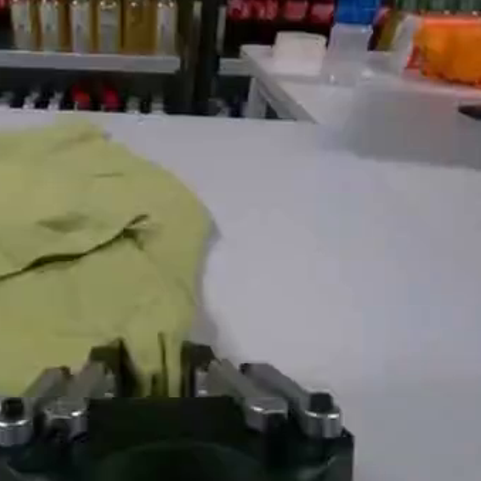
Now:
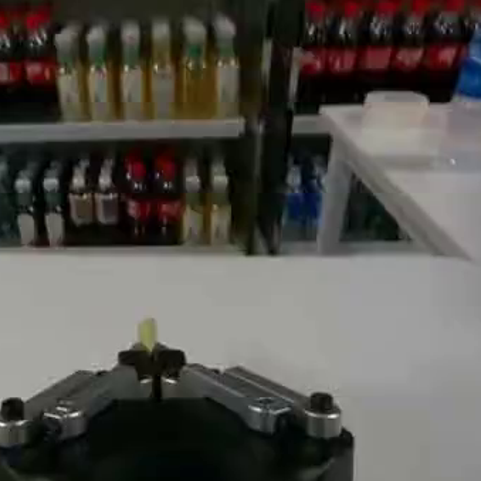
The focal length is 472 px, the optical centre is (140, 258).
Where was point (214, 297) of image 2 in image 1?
[125, 131]
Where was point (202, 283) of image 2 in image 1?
[117, 125]
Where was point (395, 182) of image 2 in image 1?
[289, 93]
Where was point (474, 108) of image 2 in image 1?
[347, 33]
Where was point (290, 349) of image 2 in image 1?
[172, 154]
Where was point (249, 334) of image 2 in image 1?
[145, 147]
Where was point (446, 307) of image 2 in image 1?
[289, 143]
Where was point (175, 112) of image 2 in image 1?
[119, 47]
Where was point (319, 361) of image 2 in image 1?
[191, 159]
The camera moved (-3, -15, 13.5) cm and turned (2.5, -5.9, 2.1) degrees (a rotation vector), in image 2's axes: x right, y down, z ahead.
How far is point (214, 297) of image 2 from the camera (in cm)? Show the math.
In image 1: (125, 131)
Lens distortion: small
With the camera's turn undone = (125, 131) rotated by (-2.5, 5.9, -2.1) degrees = (169, 152)
Parallax in y = 152 - 297 = -145 px
Pixels from centre = 152 - 258 = -106 px
Depth = (focal length * move down - pixels from centre * move ahead) / parallax = (472 * (-15) - (-106) * 13.5) / (-145) = (-7080 - (-1431)) / (-145) = -5649 / (-145) = 39.0 cm
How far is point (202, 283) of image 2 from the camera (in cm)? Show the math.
In image 1: (117, 125)
Lens distortion: small
With the camera's turn undone = (117, 125) rotated by (-2.5, 5.9, -2.1) degrees = (161, 147)
Parallax in y = 147 - 283 = -136 px
Pixels from centre = 147 - 258 = -111 px
Depth = (focal length * move down - pixels from centre * move ahead) / parallax = (472 * (-15) - (-111) * 13.5) / (-136) = (-7080 - (-1498.5)) / (-136) = -5581.5 / (-136) = 41.0 cm
